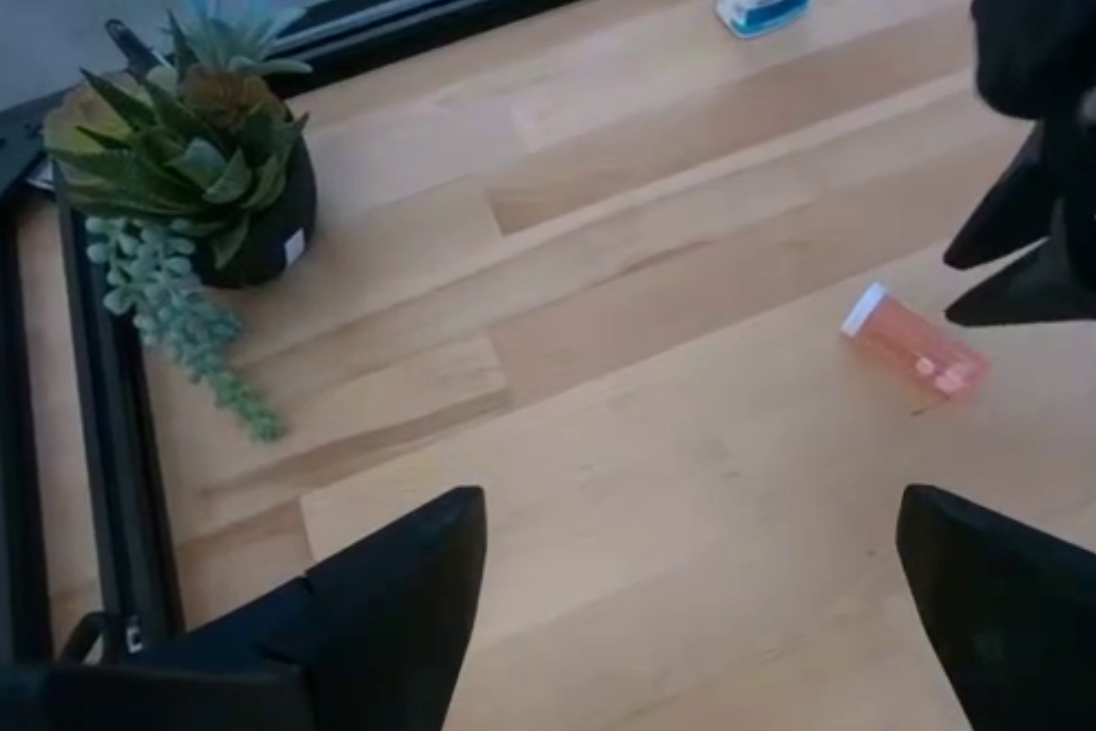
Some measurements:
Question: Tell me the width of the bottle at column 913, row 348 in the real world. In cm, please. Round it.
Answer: 3 cm

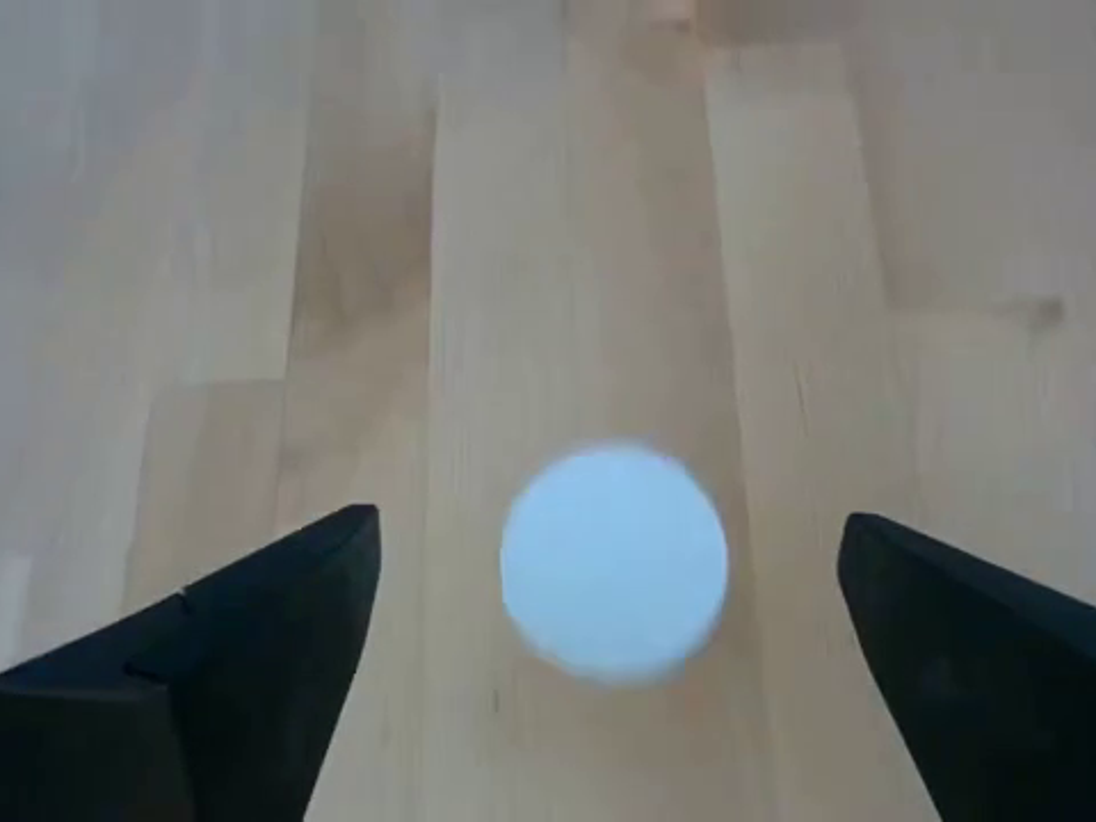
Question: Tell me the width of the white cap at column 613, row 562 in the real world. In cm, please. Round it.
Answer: 4 cm

